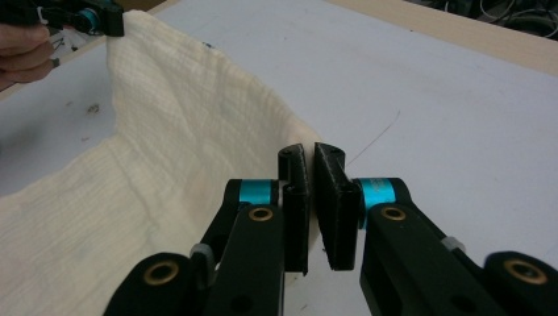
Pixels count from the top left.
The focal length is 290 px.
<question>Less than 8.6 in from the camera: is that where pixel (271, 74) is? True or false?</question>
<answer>false</answer>
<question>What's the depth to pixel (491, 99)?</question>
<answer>10 in</answer>
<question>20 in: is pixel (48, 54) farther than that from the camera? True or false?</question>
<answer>false</answer>
